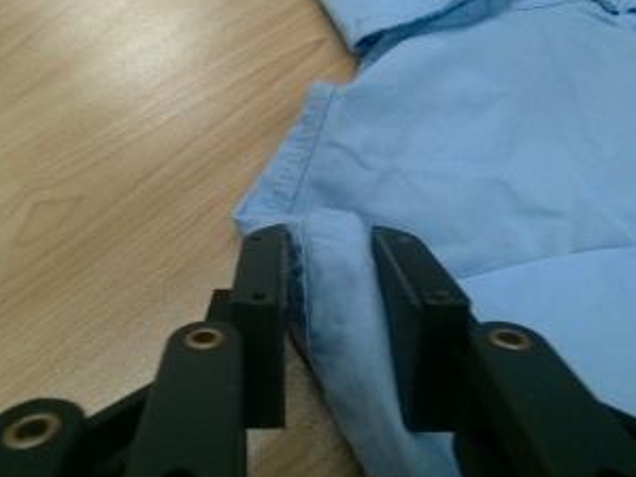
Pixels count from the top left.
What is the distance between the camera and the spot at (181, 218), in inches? Roughly 5.3 in from the viewpoint.
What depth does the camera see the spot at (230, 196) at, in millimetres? Looks like 131 mm.
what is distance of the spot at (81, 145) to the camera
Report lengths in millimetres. It's 147 mm away.
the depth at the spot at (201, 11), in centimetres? 18.1 cm from the camera.
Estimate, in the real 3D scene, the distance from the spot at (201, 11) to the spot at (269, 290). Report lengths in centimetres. About 14.8 cm.
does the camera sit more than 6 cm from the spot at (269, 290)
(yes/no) yes
